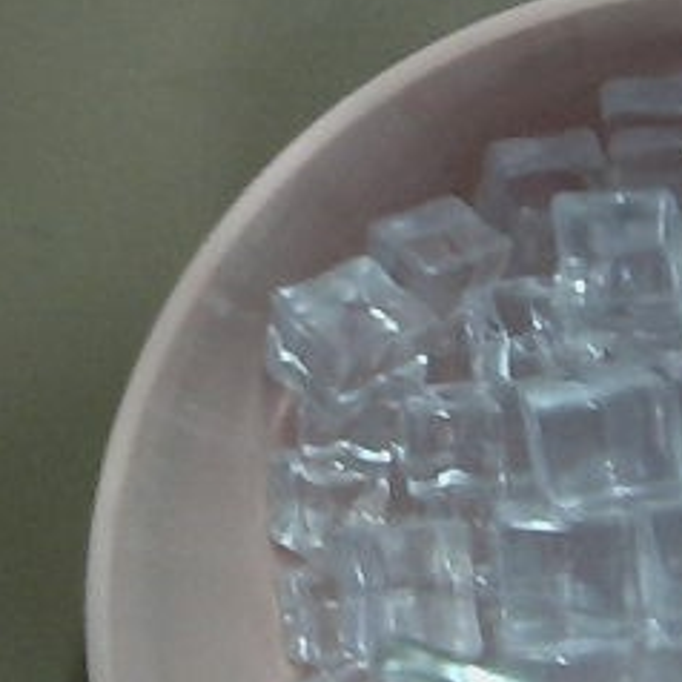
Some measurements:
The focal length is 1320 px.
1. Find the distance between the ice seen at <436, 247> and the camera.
10 inches
